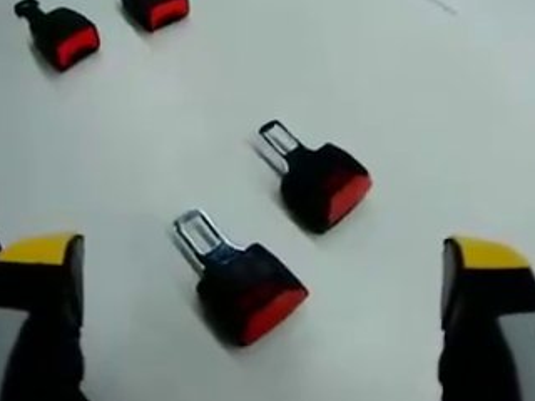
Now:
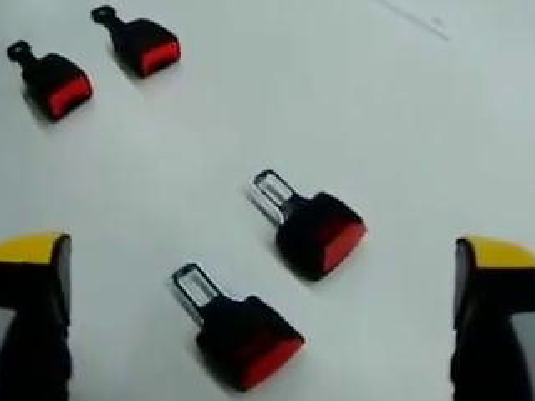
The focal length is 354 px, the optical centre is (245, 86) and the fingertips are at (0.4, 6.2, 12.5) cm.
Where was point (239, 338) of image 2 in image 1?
[241, 289]
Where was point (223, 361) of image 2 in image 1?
[223, 313]
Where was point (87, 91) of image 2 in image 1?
[95, 42]
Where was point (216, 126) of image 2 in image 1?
[222, 78]
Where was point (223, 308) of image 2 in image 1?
[225, 257]
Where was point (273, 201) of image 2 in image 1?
[278, 151]
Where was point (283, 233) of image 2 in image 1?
[287, 183]
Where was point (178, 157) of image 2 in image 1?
[183, 108]
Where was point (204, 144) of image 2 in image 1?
[210, 95]
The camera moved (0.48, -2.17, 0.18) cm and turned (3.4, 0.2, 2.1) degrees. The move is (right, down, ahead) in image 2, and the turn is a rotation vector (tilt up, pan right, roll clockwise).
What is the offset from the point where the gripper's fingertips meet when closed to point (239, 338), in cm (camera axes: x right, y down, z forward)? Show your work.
Same point in image 1: (241, 289)
Lens distortion: too large to triangulate
Estimated depth: about 16.0 cm
Right of the camera: about -0.3 cm
Down from the camera: about 13.9 cm
From the fingertips = (right, down, depth) - fingertips = (-0.3, 13.9, 16.0) - (0.4, 6.2, 12.5) = (-0.7, 7.7, 3.5) cm
Between the fingers? no
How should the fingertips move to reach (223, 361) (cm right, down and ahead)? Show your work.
Same point in image 1: (223, 313)
Lens distortion: too large to triangulate
Estimated depth: about 15.1 cm
Right of the camera: about -1.2 cm
Down from the camera: about 15.1 cm
From the fingertips = (right, down, depth) - fingertips = (-1.2, 15.1, 15.1) - (0.4, 6.2, 12.5) = (-1.6, 8.9, 2.6) cm
Between the fingers? no
